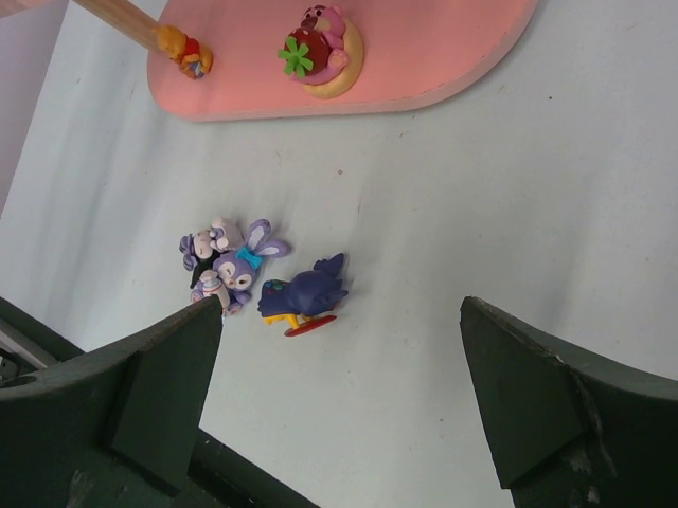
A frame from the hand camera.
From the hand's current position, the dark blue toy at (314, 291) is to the left.
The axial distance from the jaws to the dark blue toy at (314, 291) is 85 mm.
